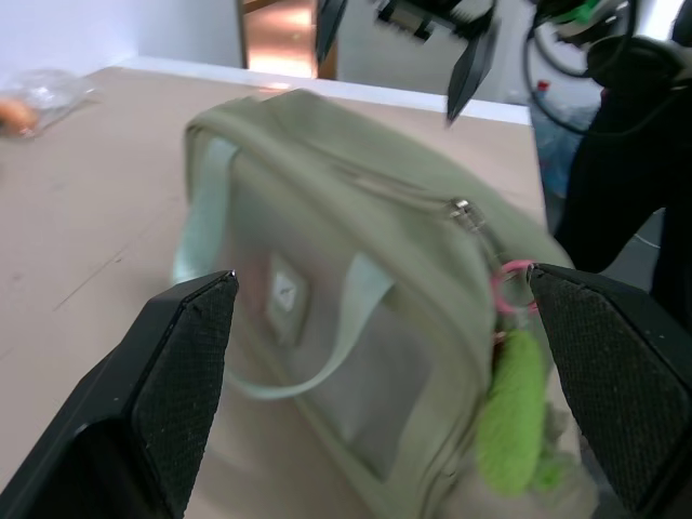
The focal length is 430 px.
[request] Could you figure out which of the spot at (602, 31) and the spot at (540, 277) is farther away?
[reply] the spot at (602, 31)
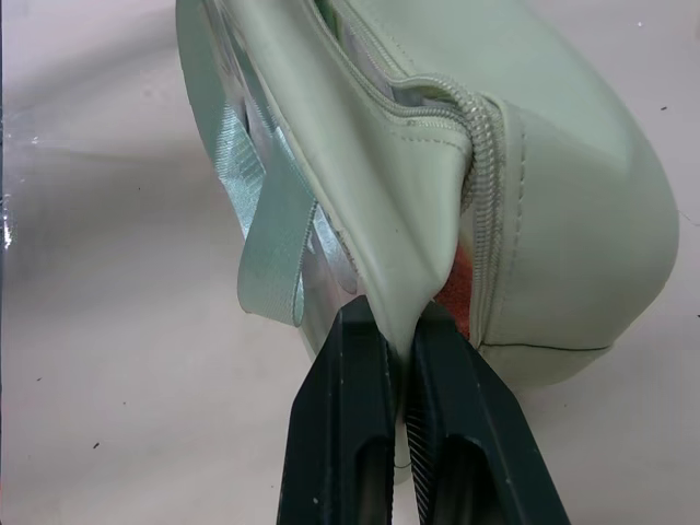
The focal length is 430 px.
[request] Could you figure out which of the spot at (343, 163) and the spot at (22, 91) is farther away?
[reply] the spot at (22, 91)
